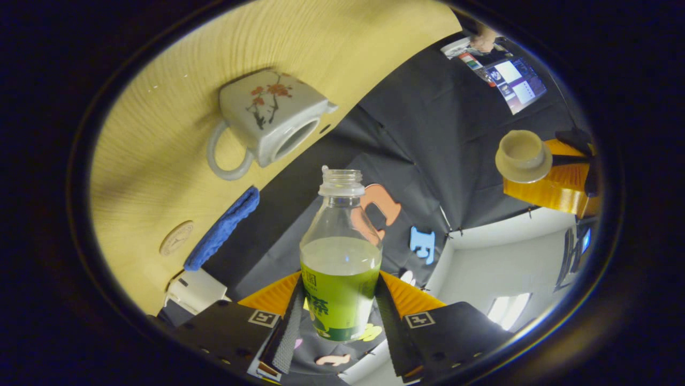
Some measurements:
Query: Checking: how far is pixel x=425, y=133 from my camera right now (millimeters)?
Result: It's about 829 millimeters away.
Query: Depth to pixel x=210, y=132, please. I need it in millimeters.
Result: Somewhere near 118 millimeters.
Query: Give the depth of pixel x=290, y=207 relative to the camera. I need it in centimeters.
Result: 68.5 centimeters from the camera.
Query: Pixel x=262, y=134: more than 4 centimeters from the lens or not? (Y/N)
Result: Y
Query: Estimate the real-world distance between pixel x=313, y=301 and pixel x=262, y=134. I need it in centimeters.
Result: That's roughly 14.5 centimeters.
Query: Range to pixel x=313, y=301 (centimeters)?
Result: It's about 11.2 centimeters away.
